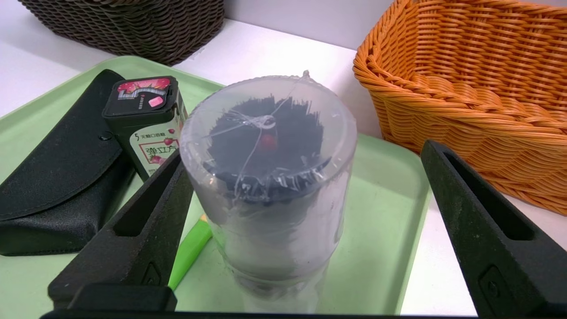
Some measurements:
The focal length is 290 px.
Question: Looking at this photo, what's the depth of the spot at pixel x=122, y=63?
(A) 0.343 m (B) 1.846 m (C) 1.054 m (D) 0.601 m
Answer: (A) 0.343 m

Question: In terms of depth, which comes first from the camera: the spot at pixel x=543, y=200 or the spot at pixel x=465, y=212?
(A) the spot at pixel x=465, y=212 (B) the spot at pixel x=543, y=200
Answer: (A) the spot at pixel x=465, y=212

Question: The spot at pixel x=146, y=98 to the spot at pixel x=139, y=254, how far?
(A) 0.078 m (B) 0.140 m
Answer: (B) 0.140 m

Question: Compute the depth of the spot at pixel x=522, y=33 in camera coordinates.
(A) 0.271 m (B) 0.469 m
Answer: (A) 0.271 m

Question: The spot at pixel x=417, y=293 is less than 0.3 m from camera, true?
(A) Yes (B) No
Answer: (A) Yes

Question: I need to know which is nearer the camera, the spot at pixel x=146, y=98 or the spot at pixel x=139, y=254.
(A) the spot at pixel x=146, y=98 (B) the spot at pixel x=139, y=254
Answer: (B) the spot at pixel x=139, y=254

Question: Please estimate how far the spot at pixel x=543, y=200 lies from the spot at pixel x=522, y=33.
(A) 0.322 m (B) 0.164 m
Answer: (B) 0.164 m

